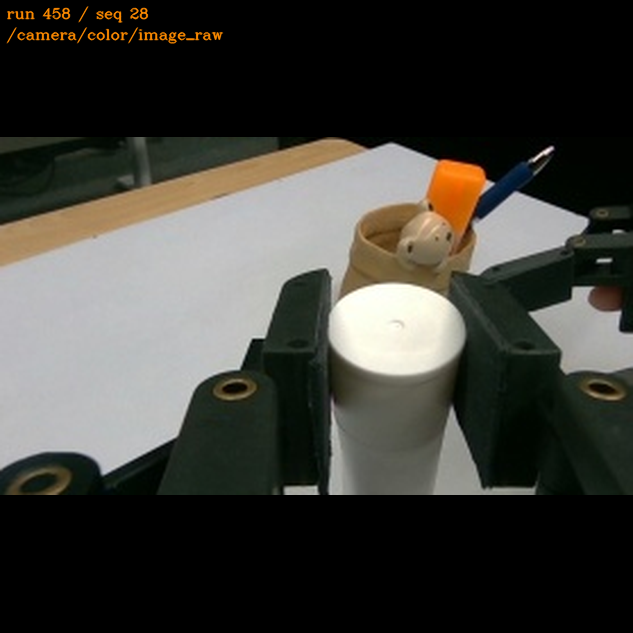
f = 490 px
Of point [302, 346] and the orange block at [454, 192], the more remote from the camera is the orange block at [454, 192].
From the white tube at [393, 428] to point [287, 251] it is 34.1 centimeters.
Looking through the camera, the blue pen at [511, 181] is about 27.6 centimeters away.
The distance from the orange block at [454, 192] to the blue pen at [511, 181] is 4.8 centimeters.
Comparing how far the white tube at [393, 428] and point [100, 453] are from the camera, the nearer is the white tube at [393, 428].
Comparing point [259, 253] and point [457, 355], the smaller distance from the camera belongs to point [457, 355].
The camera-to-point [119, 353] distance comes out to 30.8 centimeters.
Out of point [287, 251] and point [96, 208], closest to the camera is point [287, 251].
